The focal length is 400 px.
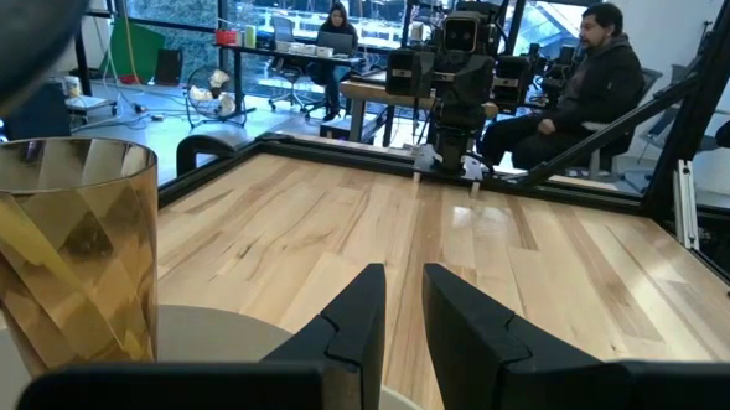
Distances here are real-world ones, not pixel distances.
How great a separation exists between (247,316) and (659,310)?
428 mm

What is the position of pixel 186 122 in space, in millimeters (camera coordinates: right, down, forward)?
(-1791, -833, 4055)

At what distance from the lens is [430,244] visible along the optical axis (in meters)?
0.51

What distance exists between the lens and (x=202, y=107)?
13.234 ft

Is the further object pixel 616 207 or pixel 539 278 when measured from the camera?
pixel 616 207

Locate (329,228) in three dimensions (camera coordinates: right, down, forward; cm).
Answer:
(-4.6, 3.1, 51.9)

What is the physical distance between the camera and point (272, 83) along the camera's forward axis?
4367 mm

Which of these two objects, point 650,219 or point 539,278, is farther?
point 650,219

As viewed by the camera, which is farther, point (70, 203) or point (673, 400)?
point (70, 203)

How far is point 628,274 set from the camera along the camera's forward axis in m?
0.49

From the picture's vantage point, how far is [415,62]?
1.758 ft

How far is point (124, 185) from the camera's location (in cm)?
18.9

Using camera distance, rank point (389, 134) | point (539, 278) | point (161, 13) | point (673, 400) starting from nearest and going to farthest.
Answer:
point (673, 400) < point (539, 278) < point (389, 134) < point (161, 13)

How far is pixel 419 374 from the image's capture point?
0.999 ft

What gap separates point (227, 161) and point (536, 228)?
0.50 meters

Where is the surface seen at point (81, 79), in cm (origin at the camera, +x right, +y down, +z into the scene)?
(-284.7, -125.6, 404.9)

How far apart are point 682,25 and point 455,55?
4.06 m

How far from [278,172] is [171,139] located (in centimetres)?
323.4

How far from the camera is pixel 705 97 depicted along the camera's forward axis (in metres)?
0.60

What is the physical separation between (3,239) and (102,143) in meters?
0.09

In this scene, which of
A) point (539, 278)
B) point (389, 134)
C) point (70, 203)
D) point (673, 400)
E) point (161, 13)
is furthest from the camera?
point (161, 13)

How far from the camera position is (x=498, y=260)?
0.49 meters

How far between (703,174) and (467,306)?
4577 mm
